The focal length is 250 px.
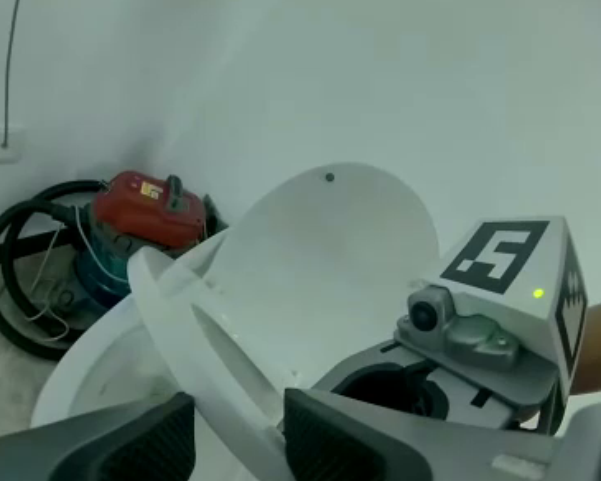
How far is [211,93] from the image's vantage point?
0.760 meters

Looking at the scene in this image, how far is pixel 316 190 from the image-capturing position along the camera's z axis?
0.449 meters

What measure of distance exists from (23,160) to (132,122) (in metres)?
0.327

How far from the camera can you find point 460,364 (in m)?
0.116

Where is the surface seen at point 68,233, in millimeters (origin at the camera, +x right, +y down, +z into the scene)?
(-753, -48, 601)

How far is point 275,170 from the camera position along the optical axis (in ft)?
2.585

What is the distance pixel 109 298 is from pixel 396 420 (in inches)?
28.80

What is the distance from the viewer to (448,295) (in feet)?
0.437

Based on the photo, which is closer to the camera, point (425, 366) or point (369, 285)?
point (425, 366)

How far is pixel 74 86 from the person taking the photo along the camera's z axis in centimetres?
37.3

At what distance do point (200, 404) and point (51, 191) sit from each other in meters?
0.769

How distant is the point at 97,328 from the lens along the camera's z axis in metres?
0.249

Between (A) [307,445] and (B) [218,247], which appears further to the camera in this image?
(B) [218,247]

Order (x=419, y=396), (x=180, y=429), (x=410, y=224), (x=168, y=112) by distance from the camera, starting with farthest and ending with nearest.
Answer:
(x=168, y=112)
(x=410, y=224)
(x=419, y=396)
(x=180, y=429)

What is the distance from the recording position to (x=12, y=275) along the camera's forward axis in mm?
371

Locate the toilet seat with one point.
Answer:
(209,345)

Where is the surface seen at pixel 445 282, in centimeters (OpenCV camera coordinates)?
(8.7, 2.3, 14.2)

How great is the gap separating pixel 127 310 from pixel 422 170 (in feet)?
2.607
